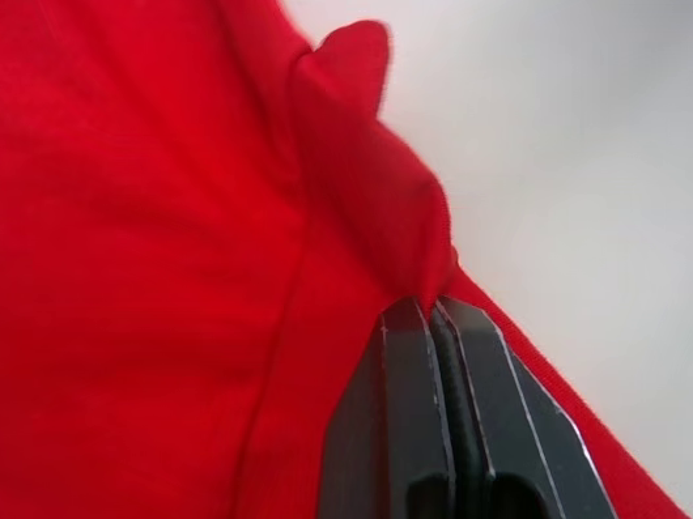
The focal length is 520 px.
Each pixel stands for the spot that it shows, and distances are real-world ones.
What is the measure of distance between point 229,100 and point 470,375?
0.087 m

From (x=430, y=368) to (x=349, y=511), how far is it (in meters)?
0.020

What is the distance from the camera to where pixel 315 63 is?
11.5 cm

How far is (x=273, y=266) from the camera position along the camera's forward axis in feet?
0.358

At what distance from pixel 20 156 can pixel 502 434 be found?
0.109 m

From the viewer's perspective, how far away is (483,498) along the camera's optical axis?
5.6 centimetres

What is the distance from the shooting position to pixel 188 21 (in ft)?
0.418

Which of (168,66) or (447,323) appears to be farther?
(168,66)

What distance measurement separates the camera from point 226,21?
0.126 m

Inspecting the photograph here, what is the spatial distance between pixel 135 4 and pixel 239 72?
0.034 metres

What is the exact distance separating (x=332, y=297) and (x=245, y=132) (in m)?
0.044

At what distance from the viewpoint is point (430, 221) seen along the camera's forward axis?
0.095 metres

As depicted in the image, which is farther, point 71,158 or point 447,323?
point 71,158

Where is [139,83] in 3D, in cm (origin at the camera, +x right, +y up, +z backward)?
(-4.8, 4.1, -12.0)

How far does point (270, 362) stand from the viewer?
0.100m

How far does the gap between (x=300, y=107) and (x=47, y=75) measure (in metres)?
0.059

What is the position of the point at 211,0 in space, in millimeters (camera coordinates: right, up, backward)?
(-34, 65, -131)

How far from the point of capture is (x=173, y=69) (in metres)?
0.122

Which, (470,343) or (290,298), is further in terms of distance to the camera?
(290,298)

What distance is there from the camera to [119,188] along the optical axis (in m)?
0.108

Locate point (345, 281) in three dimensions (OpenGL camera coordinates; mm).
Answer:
(0, -4, -103)
